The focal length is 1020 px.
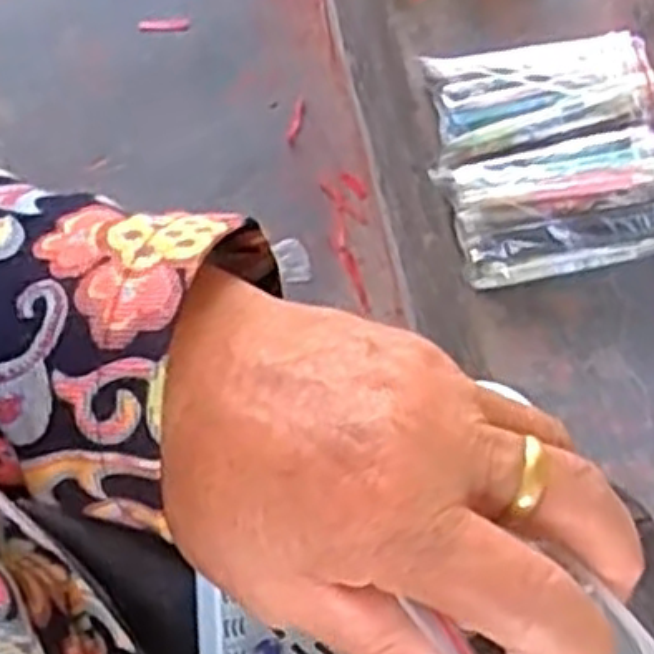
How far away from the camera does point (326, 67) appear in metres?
0.986

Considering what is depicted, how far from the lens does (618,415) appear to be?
2.351 ft

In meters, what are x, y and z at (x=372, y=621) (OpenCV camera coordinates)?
(0.011, 0.072, 0.254)

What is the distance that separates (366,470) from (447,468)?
0.019 m

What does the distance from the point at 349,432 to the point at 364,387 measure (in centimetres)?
1.5

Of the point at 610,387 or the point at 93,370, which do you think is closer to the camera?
the point at 93,370

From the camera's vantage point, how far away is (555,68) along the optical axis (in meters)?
0.756

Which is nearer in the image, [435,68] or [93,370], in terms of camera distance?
[93,370]

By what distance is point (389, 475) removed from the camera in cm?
22.8

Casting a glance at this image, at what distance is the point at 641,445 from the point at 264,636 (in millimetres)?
405

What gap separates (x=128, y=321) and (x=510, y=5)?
66.2cm

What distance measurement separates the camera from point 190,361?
25.0 centimetres

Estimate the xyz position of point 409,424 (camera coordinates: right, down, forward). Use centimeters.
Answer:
(1.9, 2.2, 23.6)

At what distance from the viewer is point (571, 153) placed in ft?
2.385

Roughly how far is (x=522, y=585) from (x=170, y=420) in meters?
0.088

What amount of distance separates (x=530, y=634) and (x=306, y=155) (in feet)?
2.606

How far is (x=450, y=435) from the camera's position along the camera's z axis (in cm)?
23.6

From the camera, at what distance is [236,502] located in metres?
0.236

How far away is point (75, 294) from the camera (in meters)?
0.248

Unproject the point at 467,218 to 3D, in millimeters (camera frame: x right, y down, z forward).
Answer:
(100, -78, 723)
